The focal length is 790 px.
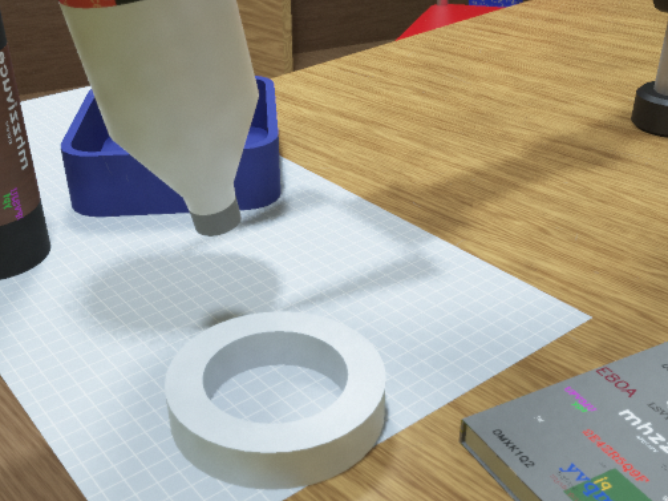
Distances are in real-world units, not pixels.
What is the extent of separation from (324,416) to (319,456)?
0.021 meters

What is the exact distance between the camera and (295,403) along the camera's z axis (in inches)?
16.86

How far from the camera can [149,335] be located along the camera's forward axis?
1.582 feet

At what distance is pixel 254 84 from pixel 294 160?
27.4 centimetres

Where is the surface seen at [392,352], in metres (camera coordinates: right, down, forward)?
(0.034, 0.060, 0.467)

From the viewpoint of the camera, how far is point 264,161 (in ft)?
2.016

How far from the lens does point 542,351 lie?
1.538 feet

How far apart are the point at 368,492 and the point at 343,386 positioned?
0.238ft

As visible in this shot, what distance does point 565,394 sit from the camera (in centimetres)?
41.1

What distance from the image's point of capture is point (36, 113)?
0.823 metres

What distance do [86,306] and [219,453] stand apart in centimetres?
18.6

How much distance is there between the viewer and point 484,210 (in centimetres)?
62.5

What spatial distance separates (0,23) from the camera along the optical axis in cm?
49.0

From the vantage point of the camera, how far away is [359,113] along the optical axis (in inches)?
32.02

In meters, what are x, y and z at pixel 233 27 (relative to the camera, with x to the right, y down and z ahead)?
(-0.052, -0.115, 0.409)

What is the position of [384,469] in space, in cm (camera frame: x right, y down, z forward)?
(2.5, 10.7, 38.7)

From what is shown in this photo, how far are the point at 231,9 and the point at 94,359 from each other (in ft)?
0.702
